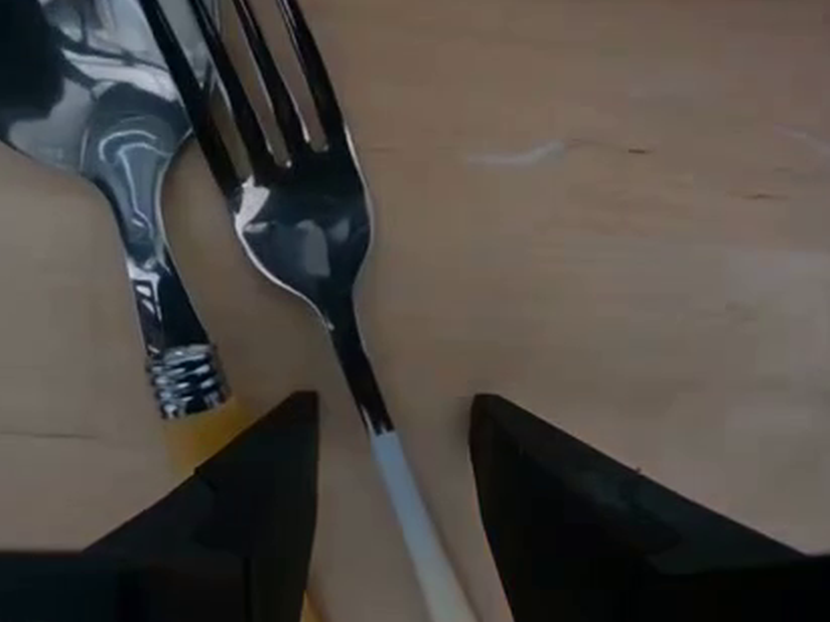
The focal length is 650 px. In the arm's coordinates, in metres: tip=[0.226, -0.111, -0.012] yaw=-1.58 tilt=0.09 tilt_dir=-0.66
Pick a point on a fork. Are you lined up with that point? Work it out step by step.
Fork: pixel (297, 228)
Going straight down, the gripper lands at: (401, 418)
Error right in the image ≈ -0.017 m
Error up in the image ≈ 0.033 m
Image right, in the arm's axes = (cos(yaw), sin(yaw)) = (cos(-1.58), sin(-1.58)) = (-0.009, -1.000)
Image up, in the arm's axes = (-sin(yaw), cos(yaw)) = (1.000, -0.009)
Move = error right * image right + error up * image up = -0.017 * (-0.009, -1.000) + 0.033 * (1.000, -0.009) = (0.033, 0.017) m
Target = tip + move = (0.226, -0.111) + (0.033, 0.017) = (0.259, -0.094) m
Length of the move = sqrt(0.033^2 + 0.017^2) = 0.037 m
Lined up (within 0.02 m)? 0.037 >= 0.02, so no
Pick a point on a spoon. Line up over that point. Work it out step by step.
Spoon: pixel (87, 85)
Going straight down, the gripper lands at: (401, 418)
Error right in the image ≈ -0.048 m
Error up in the image ≈ 0.055 m
Image right, in the arm's axes = (cos(yaw), sin(yaw)) = (cos(-1.58), sin(-1.58)) = (-0.009, -1.000)
Image up, in the arm's axes = (-sin(yaw), cos(yaw)) = (1.000, -0.009)
Move = error right * image right + error up * image up = -0.048 * (-0.009, -1.000) + 0.055 * (1.000, -0.009) = (0.055, 0.048) m
Target = tip + move = (0.226, -0.111) + (0.055, 0.048) = (0.281, -0.063) m
Length of the move = sqrt(0.055^2 + 0.048^2) = 0.073 m
Lined up to begin with (within 0.02 m)? 0.073 >= 0.02, so no
